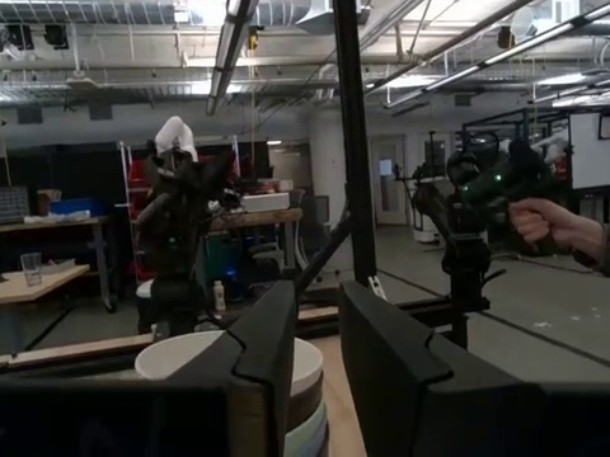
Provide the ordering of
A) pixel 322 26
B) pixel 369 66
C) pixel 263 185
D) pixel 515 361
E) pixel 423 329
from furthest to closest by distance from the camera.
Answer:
pixel 369 66, pixel 322 26, pixel 263 185, pixel 515 361, pixel 423 329

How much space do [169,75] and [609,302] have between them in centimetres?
482.6

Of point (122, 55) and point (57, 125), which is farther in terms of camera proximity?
point (57, 125)

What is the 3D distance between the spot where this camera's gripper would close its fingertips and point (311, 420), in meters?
0.236

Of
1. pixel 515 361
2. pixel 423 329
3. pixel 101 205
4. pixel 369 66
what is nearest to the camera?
pixel 423 329

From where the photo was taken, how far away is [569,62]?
5216mm

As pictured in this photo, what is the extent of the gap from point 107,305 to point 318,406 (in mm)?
4552

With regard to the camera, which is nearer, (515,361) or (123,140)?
(515,361)

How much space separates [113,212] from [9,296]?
111.10 inches

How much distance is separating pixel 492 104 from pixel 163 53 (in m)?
4.094

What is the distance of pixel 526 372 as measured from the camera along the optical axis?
92.53 inches

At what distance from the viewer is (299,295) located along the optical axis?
82.7 cm

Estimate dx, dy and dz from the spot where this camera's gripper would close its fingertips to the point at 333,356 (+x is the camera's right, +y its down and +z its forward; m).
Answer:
(0.046, 0.210, 0.633)

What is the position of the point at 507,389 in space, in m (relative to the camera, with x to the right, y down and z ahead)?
(0.020, 0.016, 0.041)

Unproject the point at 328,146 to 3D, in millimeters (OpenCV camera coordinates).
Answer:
(292, -1043, 5273)

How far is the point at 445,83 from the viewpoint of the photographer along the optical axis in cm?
515.1

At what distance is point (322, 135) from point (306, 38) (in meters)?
1.157

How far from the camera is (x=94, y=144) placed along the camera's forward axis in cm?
474.2

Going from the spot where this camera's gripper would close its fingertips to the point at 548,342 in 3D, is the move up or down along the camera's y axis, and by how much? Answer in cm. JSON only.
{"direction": "down", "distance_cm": 71.9}

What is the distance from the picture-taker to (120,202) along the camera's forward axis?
15.379 feet

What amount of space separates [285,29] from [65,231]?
3.229m

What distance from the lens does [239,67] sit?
4847mm

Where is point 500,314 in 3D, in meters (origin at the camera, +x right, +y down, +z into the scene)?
(1.550, 0.684, 3.330)

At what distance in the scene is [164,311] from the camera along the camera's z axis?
722 mm

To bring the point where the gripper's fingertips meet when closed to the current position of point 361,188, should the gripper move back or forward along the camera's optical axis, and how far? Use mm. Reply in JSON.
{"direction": "forward", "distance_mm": 693}

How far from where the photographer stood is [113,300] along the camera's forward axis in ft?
14.529

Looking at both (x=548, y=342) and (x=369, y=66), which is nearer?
(x=548, y=342)
